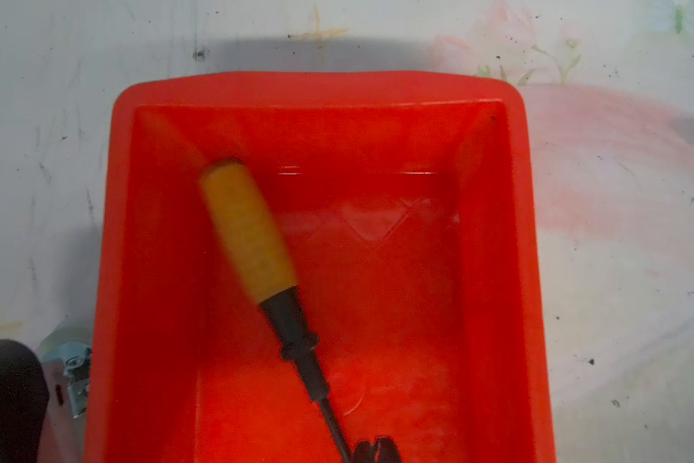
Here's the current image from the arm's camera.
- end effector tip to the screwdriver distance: 3.5 in
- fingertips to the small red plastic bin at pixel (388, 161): right: 0.3 in / up: 1.5 in / forward: 4.0 in
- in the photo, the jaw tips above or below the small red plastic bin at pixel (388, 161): below
